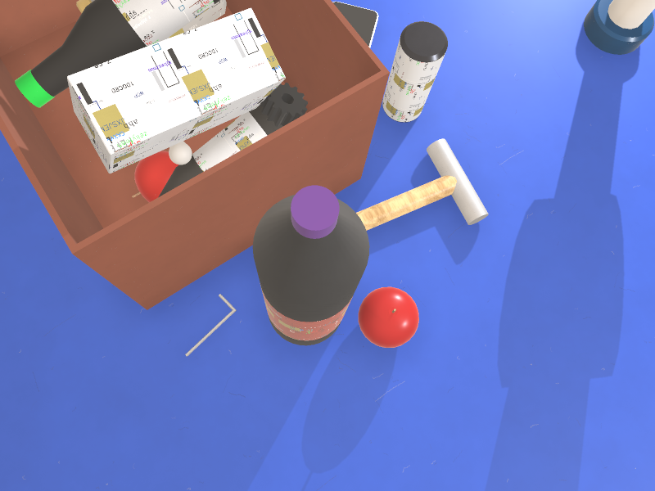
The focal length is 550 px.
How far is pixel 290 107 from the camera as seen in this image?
527 millimetres

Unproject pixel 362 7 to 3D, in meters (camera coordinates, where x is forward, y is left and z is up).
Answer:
(0.758, -0.048, 0.329)

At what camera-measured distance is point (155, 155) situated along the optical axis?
24.06 inches

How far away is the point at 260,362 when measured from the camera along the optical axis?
2.006 feet

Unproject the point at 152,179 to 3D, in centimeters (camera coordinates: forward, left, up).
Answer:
(60.1, 19.2, 7.2)

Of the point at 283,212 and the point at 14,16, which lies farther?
the point at 14,16

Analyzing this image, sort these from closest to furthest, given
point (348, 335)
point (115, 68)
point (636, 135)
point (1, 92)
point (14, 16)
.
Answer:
1. point (115, 68)
2. point (1, 92)
3. point (348, 335)
4. point (14, 16)
5. point (636, 135)

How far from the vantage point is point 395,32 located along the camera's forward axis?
758 mm

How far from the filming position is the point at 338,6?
0.756 m

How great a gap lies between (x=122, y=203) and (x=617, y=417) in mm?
623

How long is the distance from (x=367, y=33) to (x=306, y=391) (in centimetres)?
47.7

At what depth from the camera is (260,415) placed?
1.949 feet

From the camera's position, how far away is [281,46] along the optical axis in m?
0.656

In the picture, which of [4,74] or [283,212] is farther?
[4,74]

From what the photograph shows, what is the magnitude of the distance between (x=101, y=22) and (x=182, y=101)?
126 millimetres

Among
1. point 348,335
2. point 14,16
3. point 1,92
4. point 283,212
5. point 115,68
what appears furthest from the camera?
point 14,16

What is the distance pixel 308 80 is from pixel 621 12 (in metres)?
0.434

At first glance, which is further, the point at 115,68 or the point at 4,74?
the point at 4,74

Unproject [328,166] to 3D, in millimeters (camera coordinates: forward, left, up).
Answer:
(583, -1, 84)

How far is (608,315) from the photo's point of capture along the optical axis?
65.1 centimetres

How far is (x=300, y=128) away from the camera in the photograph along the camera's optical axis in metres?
0.464

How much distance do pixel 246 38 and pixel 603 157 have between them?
505 mm

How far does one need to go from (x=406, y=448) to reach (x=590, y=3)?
67.3cm
